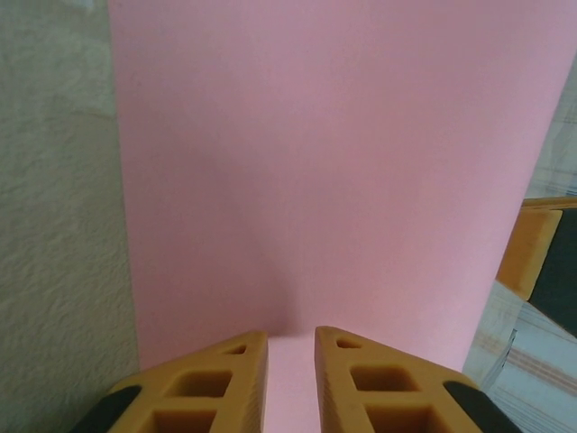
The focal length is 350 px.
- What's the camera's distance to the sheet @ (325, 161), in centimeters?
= 8.7
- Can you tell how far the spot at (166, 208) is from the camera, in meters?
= 0.061
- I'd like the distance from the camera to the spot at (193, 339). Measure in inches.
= 3.0
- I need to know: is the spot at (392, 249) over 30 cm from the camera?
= No
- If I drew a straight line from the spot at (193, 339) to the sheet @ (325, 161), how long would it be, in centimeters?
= 5.1
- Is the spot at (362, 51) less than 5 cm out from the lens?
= No
